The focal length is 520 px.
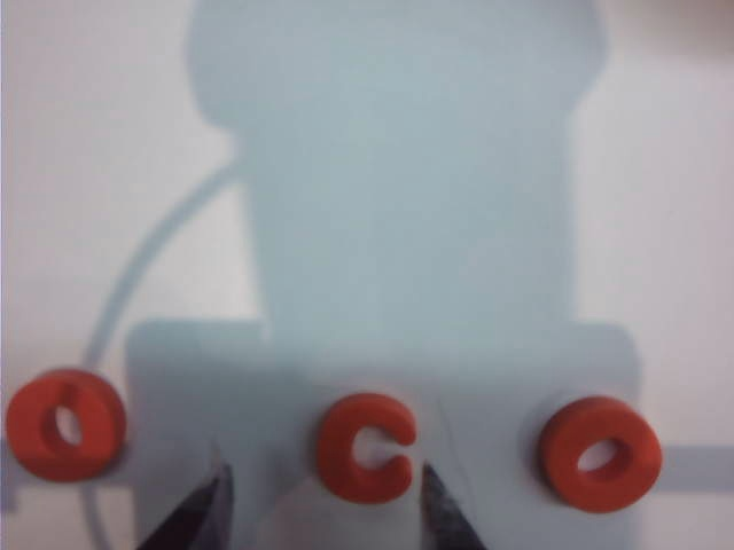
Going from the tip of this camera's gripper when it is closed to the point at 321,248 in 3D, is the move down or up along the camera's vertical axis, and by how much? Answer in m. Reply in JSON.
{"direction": "up", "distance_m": 0.043}

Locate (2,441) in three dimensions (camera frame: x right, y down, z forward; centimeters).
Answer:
(-8.7, 3.9, 12.2)

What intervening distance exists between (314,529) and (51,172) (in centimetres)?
10.0

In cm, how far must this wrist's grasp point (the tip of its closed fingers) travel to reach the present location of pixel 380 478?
2.7

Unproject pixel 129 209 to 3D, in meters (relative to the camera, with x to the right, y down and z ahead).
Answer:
(-0.053, -0.014, 0.113)

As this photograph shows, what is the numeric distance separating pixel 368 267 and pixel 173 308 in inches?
1.75

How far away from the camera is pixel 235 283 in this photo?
116mm

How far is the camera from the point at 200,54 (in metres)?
0.108

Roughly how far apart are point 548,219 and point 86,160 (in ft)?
0.329

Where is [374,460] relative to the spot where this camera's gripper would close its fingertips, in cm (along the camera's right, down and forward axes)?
(0.9, 0.6, 2.5)

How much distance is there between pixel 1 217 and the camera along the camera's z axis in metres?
0.114

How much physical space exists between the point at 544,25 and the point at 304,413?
0.323 feet

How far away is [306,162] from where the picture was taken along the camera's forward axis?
112 millimetres

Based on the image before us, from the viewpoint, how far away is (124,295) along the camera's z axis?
0.382 feet

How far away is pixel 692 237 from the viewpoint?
0.115m

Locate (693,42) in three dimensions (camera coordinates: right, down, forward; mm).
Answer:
(66, -48, 108)

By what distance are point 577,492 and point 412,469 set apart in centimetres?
3.7

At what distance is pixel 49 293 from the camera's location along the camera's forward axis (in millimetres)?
116

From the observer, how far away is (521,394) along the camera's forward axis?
0.120 metres

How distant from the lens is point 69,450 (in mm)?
118

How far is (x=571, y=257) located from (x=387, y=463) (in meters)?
0.063

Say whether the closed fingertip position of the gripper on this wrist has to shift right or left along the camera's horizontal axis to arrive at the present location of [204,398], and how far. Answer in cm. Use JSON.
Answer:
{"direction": "left", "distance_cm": 3.0}
